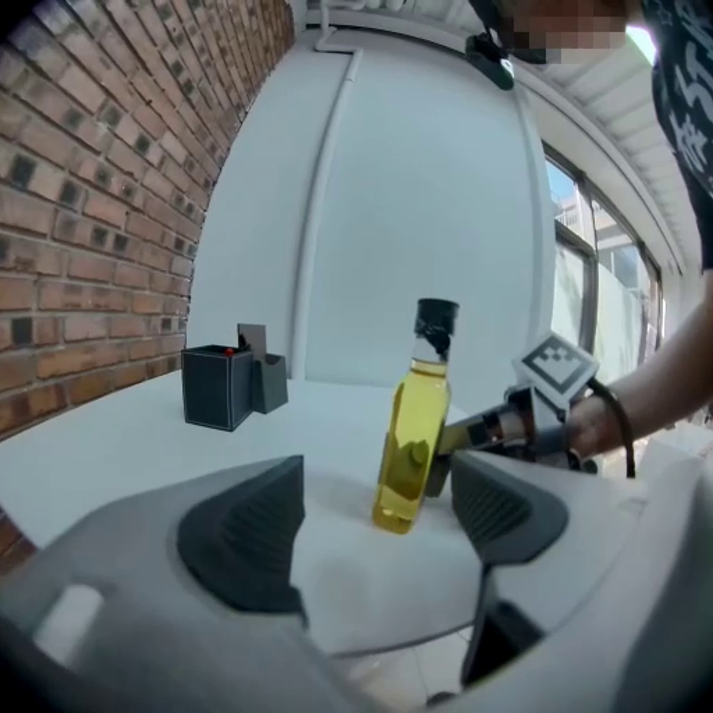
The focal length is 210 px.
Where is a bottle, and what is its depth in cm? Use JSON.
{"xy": [424, 392], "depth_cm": 14.6}
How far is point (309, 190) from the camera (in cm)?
55.1
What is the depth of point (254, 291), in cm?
57.3
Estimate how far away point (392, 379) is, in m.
0.671
